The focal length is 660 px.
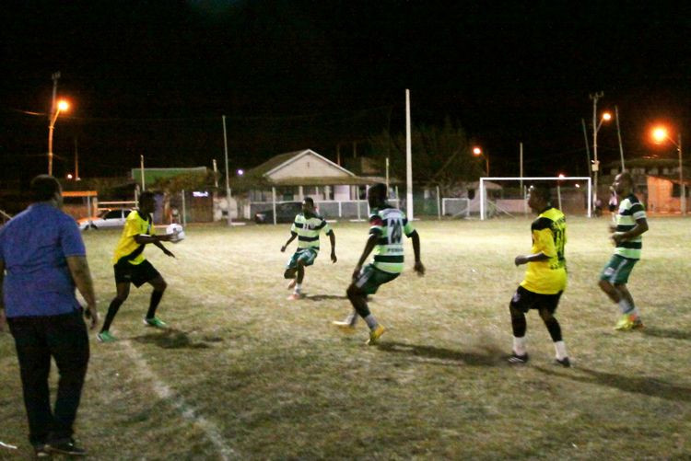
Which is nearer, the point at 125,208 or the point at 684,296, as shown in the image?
the point at 684,296

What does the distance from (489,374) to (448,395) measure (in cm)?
76

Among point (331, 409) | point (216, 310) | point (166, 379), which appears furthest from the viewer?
point (216, 310)

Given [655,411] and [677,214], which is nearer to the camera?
[655,411]

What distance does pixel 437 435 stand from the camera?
468 cm

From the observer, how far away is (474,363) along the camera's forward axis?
22.0 ft

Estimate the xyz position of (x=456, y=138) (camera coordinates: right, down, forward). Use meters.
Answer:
(9.88, -8.20, 58.53)

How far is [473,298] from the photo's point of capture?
10.9 metres

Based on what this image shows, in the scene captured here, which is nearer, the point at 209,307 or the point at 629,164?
the point at 209,307

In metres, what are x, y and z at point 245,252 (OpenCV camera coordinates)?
(-3.14, 0.69, 20.62)

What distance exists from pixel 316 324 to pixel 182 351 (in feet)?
6.60

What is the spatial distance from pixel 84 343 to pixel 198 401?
136 centimetres

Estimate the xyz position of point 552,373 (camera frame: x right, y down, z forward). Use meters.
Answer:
(1.98, 1.36, 6.28)

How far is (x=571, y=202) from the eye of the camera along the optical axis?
58031 millimetres

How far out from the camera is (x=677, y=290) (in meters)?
11.5

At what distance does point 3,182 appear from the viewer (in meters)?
62.8

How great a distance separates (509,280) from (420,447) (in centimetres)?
917

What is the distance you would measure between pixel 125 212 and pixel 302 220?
30.8m

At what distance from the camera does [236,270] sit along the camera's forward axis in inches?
615

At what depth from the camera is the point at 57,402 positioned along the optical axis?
4.50 m

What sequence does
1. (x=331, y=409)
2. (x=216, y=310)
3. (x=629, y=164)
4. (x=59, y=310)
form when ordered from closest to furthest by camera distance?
(x=59, y=310), (x=331, y=409), (x=216, y=310), (x=629, y=164)

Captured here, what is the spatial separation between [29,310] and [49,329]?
18 centimetres

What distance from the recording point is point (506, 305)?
10.3m
